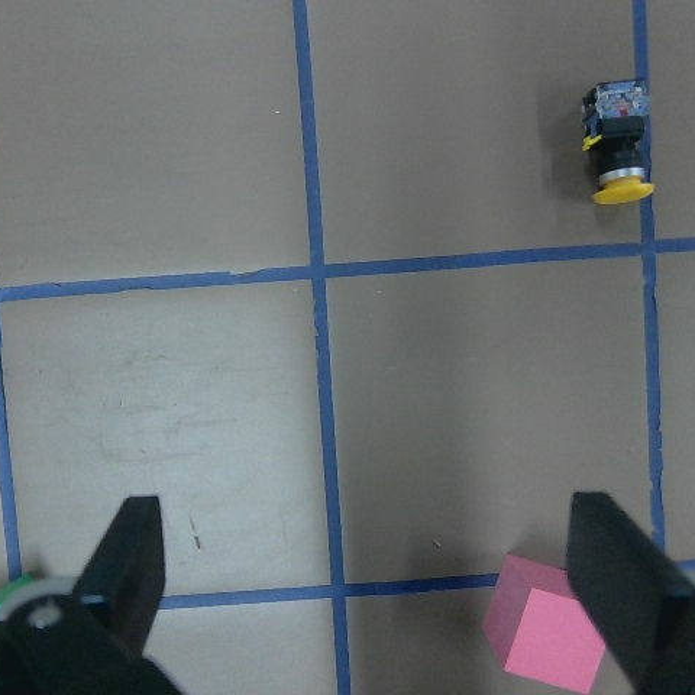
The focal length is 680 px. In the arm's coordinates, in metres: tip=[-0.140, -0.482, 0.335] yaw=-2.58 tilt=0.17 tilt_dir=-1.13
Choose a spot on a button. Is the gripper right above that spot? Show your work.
Button: pixel (616, 142)
Going straight down, the gripper lands at: (333, 381)
Gap right in the image ≈ 0.192 m
Gap up in the image ≈ 0.162 m
Image right, in the arm's axes = (cos(yaw), sin(yaw)) = (cos(-2.58), sin(-2.58)) = (-0.846, -0.533)
Image up, in the arm's axes = (-sin(yaw), cos(yaw)) = (0.533, -0.846)
Move = gap right × image right + gap up × image up = 0.192 × (-0.846, -0.533) + 0.162 × (0.533, -0.846) = (-0.076, -0.239) m
Goal = tip + move = (-0.140, -0.482) + (-0.076, -0.239) = (-0.216, -0.721) m
Length of the move = √((-0.076)² + (-0.239)²) = 0.251 m
Lined up (within 0.02 m)? 0.251 ≥ 0.02, so no
